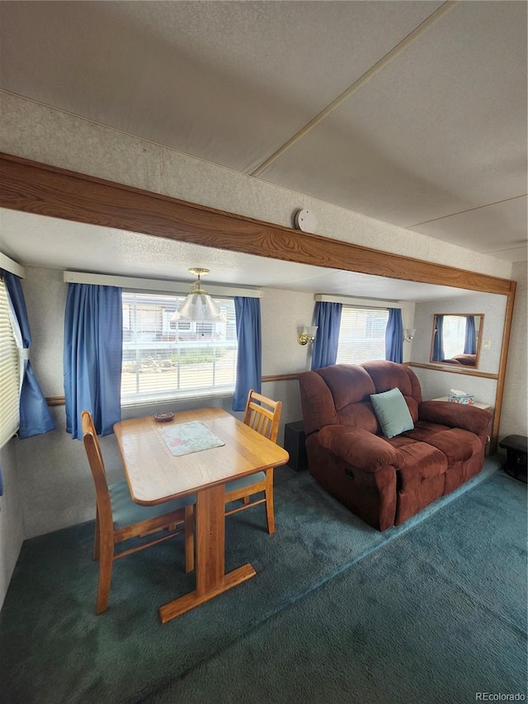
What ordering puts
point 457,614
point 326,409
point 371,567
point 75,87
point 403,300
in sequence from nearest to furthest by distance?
1. point 75,87
2. point 457,614
3. point 371,567
4. point 326,409
5. point 403,300

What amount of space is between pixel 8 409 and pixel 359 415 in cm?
276

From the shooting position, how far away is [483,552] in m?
1.94

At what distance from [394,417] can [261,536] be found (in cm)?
172

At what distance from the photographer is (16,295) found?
1706 mm

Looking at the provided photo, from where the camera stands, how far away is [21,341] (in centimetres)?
175

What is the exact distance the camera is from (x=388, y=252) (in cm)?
174

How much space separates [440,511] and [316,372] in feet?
5.17

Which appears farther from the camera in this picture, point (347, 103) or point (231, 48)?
point (347, 103)

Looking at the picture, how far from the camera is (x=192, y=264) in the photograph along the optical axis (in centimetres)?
173

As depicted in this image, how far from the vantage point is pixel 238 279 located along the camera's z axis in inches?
94.3

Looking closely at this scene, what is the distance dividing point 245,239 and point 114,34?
2.23 feet

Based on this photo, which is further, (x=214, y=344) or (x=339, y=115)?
(x=214, y=344)

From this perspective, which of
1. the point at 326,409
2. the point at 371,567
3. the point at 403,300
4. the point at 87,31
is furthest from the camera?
the point at 403,300

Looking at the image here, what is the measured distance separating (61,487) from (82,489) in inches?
5.6

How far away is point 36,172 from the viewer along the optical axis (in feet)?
2.81

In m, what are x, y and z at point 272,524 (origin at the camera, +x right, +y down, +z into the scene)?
(0.06, 1.28, 2.07)

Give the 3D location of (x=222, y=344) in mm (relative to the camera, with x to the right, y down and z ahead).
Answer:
(-416, -74, 2783)

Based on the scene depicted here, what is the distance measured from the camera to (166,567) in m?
1.79

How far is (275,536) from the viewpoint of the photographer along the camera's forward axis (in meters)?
2.05

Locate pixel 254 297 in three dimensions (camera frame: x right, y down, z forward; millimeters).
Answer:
(-95, -543, 2781)

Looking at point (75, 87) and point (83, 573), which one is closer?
point (75, 87)

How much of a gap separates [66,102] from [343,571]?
8.46ft
